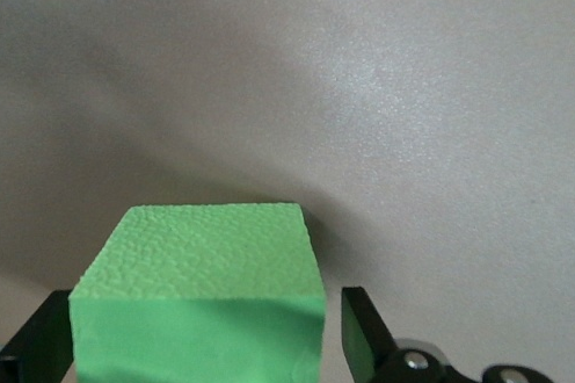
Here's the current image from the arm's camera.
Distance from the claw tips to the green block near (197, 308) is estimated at 6.4 centimeters.
